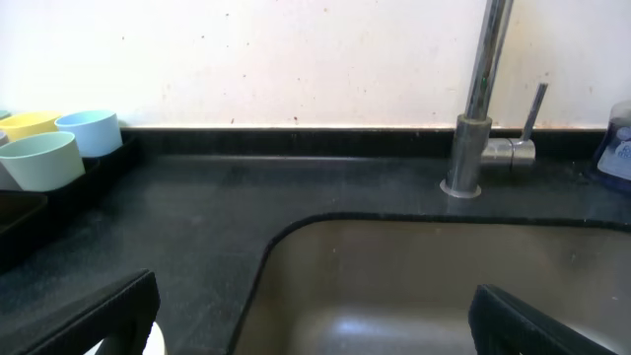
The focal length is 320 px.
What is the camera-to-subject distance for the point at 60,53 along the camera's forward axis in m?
0.476

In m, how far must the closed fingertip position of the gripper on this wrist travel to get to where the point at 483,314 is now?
0.048

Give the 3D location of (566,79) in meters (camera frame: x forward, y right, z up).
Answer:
(0.431, 0.340, 0.136)

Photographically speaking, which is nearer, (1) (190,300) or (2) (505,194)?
(1) (190,300)

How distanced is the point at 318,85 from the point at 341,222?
8.00 inches

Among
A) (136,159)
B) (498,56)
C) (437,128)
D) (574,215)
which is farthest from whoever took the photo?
(136,159)

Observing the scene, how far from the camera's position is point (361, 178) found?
0.438m

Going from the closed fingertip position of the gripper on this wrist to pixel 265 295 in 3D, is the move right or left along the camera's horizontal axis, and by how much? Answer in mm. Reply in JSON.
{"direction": "left", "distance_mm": 46}

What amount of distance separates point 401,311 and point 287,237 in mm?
165

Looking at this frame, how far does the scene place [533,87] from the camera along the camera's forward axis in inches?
17.31

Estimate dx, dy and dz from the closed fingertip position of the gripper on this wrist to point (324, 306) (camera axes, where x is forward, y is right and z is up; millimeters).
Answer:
(284, 13, -114)

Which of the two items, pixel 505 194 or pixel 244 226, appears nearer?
pixel 244 226

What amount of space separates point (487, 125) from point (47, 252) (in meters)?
0.492

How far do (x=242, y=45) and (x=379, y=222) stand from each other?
30.0 cm

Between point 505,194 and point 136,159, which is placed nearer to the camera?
point 505,194

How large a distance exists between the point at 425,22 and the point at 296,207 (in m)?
0.285

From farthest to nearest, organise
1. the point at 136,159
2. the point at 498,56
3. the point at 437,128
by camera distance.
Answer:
the point at 136,159 → the point at 437,128 → the point at 498,56

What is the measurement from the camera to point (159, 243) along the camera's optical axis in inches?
13.58

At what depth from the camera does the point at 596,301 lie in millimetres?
352

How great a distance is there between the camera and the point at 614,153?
399 mm

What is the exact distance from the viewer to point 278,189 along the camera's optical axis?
423 millimetres

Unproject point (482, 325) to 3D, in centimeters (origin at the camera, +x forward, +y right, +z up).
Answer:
(9.1, 4.8, -4.1)

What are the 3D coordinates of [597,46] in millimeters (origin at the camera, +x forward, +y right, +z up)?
(409, 362, 171)

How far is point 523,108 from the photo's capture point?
1.489 feet

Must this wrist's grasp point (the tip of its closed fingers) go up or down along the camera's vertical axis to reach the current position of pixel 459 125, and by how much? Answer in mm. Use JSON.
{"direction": "up", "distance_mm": 97}

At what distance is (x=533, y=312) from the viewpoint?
76 millimetres

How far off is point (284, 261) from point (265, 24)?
30.7 centimetres
